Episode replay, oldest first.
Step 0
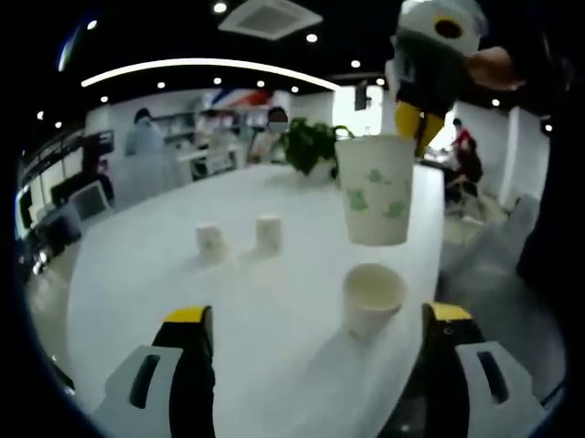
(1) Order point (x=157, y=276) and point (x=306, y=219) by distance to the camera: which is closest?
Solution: Point (x=157, y=276).
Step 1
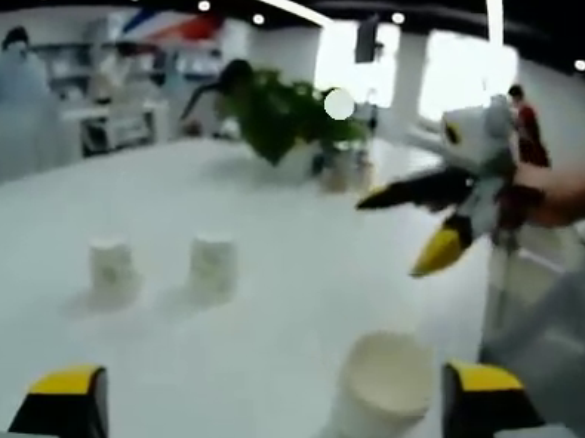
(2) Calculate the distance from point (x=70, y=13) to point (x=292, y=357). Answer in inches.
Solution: 217.8 inches.
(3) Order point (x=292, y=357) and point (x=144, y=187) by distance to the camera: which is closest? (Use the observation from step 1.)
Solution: Point (x=292, y=357).
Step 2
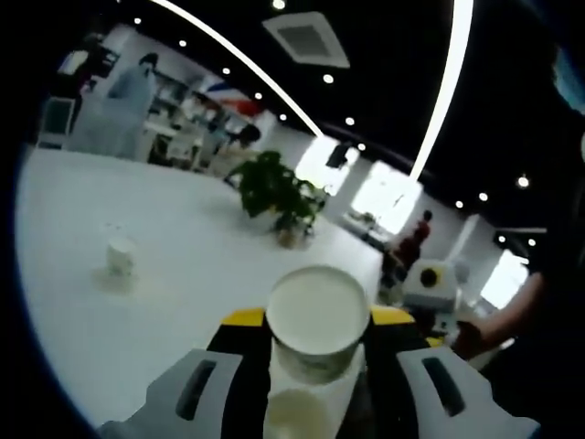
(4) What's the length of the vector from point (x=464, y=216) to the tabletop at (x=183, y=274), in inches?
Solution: 235.8 inches.
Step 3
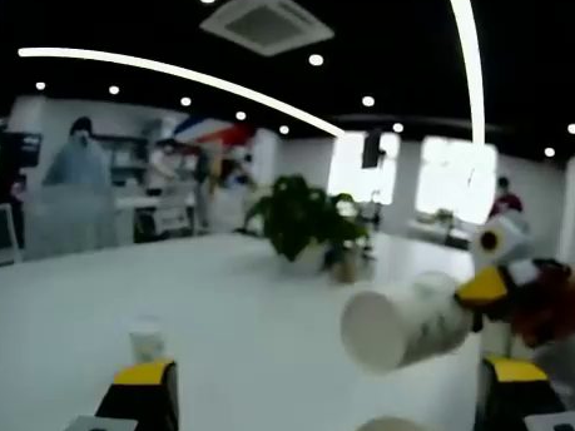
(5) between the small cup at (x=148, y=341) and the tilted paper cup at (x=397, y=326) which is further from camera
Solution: The small cup.
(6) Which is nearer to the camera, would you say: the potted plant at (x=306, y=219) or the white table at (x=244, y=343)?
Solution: The white table.
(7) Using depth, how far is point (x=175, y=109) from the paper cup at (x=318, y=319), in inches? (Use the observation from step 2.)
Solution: 206.5 inches.
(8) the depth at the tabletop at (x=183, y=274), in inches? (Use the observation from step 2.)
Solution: 13.0 inches.
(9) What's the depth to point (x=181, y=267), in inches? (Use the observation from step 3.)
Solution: 31.4 inches.
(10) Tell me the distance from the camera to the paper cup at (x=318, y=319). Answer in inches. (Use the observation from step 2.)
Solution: 3.3 inches.
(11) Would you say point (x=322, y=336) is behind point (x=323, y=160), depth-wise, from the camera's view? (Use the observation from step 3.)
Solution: No.
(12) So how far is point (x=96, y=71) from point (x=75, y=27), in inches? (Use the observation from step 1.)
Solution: 35.5 inches.
